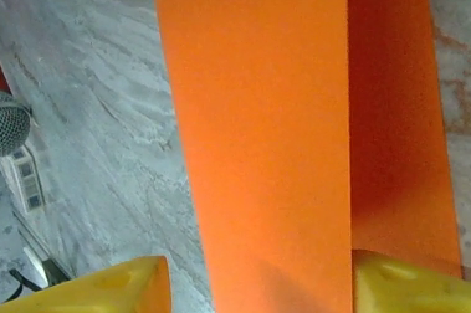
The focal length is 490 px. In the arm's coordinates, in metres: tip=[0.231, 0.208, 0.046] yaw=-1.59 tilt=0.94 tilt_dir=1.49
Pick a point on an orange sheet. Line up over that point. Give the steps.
Orange sheet: at (316, 159)
Going straight down, the gripper lands at: (347, 225)
Gap right in the image ~ -0.012 m
Gap up in the image ~ 0.011 m
Image right, in the arm's axes = (cos(yaw), sin(yaw)) = (cos(-1.59), sin(-1.59)) = (-0.019, -1.000)
Image up, in the arm's axes = (-sin(yaw), cos(yaw)) = (1.000, -0.019)
Move = gap right * image right + gap up * image up = -0.012 * (-0.019, -1.000) + 0.011 * (1.000, -0.019) = (0.011, 0.012) m
Goal = tip + move = (0.231, 0.208) + (0.011, 0.012) = (0.242, 0.220) m
Length of the move = sqrt(0.011**2 + 0.012**2) = 0.016 m
Lined up already (within 0.02 m)? 0.016 < 0.02, so yes
